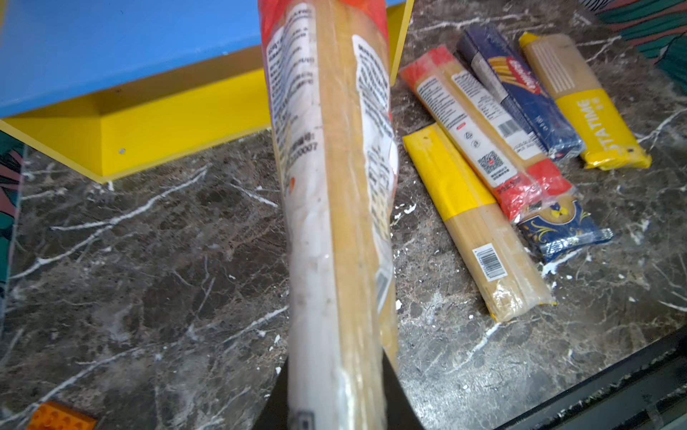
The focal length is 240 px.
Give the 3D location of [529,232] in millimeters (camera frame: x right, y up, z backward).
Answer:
(259, -31, -324)

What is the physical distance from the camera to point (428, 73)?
390mm

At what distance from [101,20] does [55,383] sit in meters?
0.408

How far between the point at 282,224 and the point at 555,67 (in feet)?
1.736

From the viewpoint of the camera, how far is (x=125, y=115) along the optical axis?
1.340 ft

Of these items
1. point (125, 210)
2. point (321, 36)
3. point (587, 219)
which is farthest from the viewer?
point (125, 210)

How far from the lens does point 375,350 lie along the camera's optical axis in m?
0.063

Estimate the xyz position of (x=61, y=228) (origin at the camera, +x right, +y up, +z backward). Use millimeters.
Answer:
(-404, -28, -353)

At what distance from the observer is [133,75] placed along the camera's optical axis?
0.872 ft

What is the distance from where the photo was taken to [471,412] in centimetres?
26.5

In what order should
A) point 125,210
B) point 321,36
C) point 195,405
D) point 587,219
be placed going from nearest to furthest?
point 321,36 → point 195,405 → point 587,219 → point 125,210

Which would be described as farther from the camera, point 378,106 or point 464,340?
point 464,340

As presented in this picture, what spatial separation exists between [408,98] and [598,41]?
411 millimetres

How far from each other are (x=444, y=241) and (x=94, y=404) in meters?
0.460

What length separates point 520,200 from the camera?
12.21 inches

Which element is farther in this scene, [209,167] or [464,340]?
[209,167]

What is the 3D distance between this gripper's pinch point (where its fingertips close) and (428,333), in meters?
0.247

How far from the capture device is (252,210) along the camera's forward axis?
0.358m

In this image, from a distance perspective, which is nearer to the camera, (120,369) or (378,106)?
(378,106)

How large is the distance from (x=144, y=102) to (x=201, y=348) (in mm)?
391

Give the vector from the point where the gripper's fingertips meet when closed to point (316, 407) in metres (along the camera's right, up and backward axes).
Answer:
(-0.004, 0.011, 0.042)

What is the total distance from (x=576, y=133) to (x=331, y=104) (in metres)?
0.449

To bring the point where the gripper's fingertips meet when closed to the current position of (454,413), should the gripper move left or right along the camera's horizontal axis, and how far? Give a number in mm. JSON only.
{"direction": "right", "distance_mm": 130}

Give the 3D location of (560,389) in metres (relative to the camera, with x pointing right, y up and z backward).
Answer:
(0.252, -0.192, -0.272)

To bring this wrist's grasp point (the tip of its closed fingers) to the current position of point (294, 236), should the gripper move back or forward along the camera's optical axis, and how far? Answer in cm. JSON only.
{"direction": "back", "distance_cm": 2.7}

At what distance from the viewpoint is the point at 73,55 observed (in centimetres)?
27.0

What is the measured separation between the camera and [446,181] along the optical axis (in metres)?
0.338
